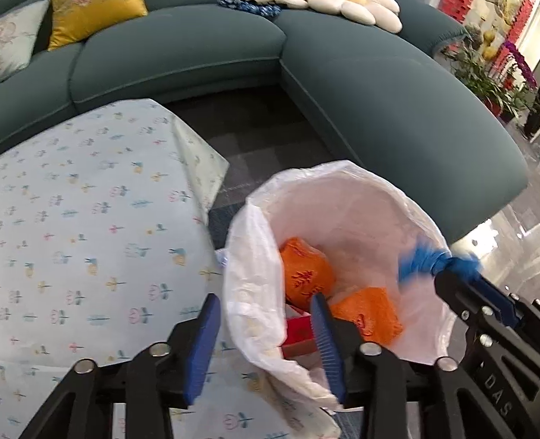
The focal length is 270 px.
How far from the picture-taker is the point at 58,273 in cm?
21.4

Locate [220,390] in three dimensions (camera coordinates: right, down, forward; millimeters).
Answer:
(-41, 143, 187)

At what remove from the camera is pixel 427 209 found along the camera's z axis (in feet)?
1.448

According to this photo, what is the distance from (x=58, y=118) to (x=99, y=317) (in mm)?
721

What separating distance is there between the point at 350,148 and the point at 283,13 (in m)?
0.705

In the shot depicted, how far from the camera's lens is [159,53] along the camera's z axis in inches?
24.21

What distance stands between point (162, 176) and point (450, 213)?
499 millimetres

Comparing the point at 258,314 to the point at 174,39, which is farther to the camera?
the point at 174,39

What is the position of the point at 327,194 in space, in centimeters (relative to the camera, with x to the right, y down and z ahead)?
(6.7, -3.0, 30.8)

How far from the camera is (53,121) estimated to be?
563 millimetres

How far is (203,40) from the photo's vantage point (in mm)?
653

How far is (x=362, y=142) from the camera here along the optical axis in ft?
1.769

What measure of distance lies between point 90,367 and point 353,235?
14.25 inches

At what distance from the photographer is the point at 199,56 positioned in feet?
2.174

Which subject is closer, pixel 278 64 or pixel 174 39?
pixel 174 39

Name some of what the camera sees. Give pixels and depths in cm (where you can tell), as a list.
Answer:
- worktop [47,251]: 22.4 cm
- red packet [298,330]
- white trash bag [246,289]: 20.0 cm

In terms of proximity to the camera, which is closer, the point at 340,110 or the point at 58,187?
the point at 58,187

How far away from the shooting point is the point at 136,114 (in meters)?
0.351
